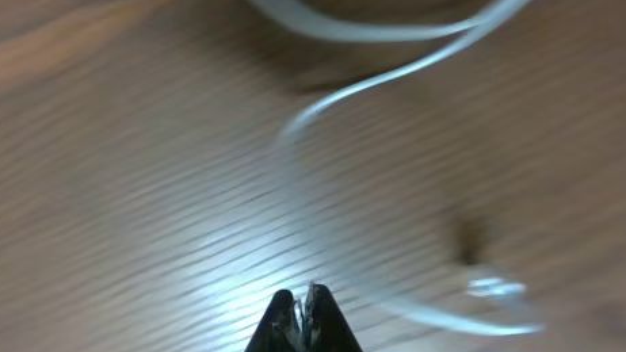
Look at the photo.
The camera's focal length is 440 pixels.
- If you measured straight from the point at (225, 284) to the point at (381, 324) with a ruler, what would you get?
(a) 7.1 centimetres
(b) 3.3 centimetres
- a
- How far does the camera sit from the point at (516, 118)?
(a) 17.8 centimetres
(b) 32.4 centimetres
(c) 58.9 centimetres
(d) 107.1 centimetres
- a
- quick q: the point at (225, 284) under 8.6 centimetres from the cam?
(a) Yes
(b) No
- b
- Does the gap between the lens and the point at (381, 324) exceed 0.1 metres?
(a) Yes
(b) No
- a
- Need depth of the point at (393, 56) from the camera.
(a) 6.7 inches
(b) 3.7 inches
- a
